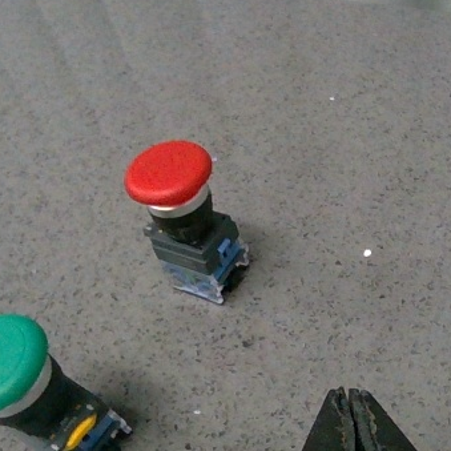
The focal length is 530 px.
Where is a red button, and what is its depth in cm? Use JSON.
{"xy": [169, 173], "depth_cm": 22.5}
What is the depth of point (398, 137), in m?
0.341
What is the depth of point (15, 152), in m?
0.391
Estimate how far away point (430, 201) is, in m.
0.302
